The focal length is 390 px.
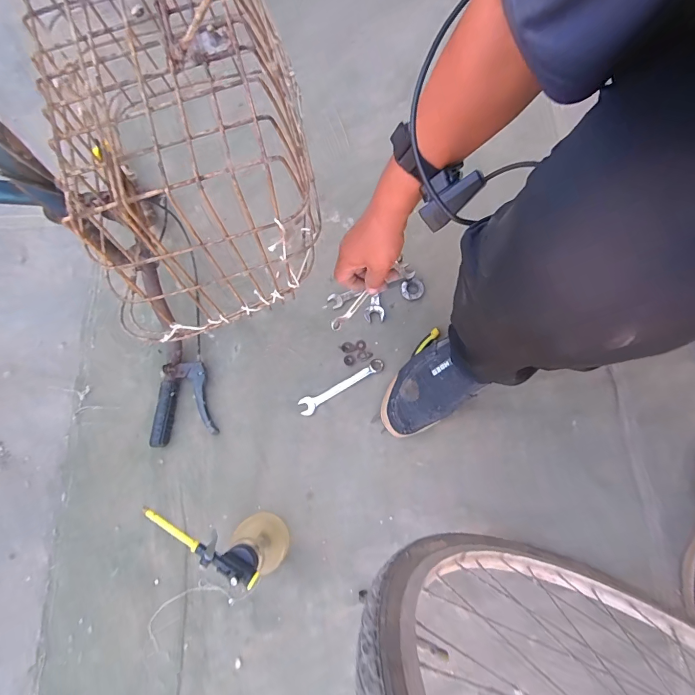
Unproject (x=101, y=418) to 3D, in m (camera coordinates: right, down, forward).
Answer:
(-0.394, 0.114, 0.627)

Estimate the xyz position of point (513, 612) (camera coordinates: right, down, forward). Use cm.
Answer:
(23.5, 37.6, 55.6)

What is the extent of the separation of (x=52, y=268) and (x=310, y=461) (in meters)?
0.580

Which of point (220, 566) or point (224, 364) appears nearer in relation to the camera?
point (220, 566)

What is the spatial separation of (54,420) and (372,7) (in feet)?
3.443

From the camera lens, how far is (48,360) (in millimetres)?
650

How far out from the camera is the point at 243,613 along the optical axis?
1.801ft

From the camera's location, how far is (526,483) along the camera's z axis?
0.614 metres

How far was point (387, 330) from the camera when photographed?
0.672 meters

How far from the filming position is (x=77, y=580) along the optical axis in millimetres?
556

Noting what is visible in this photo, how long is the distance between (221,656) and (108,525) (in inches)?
9.63

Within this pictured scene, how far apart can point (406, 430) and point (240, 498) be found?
0.272m

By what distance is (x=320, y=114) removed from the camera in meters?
0.775

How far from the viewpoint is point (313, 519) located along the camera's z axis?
0.590 m

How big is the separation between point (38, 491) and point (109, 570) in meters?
0.167

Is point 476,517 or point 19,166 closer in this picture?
point 19,166

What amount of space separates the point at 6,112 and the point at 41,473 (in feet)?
2.545

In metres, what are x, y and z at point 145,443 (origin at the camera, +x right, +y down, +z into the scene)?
(-0.317, 0.151, 0.614)

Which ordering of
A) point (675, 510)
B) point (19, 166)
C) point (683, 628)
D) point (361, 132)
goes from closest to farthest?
point (19, 166)
point (683, 628)
point (675, 510)
point (361, 132)

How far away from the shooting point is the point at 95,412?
2.065 ft

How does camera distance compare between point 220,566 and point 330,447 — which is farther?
point 330,447

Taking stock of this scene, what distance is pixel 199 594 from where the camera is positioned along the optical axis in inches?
21.95

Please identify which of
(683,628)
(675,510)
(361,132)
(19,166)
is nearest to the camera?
(19,166)
